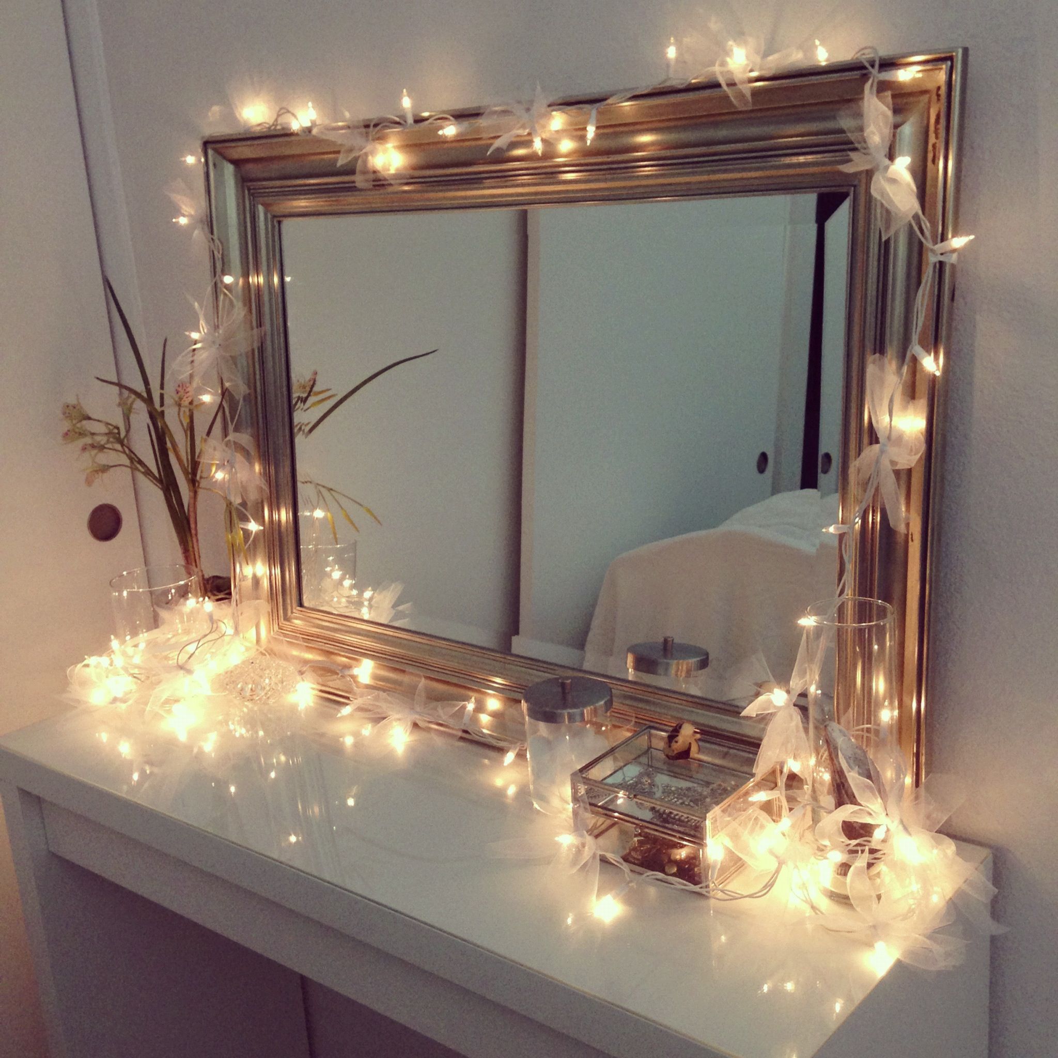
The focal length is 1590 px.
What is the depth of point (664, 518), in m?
1.584
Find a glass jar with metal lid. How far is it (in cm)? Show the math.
Location: (563, 734)
Endpoints: (543, 810), (578, 676)
Span in the image = √((578 - 543)² + (810 - 676)²) = 138 px
Real span ≈ 13.8 cm
Distance = focal length × real span / span in the image = 1590 × 13.8 / 138 = 159.0 cm
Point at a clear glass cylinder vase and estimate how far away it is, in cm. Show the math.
Location: (851, 682)
Endpoints: (829, 795), (855, 596)
Span in the image = √((855 - 829)² + (795 - 596)²) = 201 px
Real span ≈ 18.3 cm
Distance = focal length × real span / span in the image = 1590 × 18.3 / 201 = 144.8 cm
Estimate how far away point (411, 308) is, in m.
1.750
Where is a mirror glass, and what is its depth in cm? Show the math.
Location: (574, 425)
Endpoints: (294, 395), (836, 455)
Span in the image = √((836 - 294)² + (455 - 395)²) = 545 px
Real span ≈ 56.2 cm
Distance = focal length × real span / span in the image = 1590 × 56.2 / 545 = 164.0 cm
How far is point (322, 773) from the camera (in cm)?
168.8
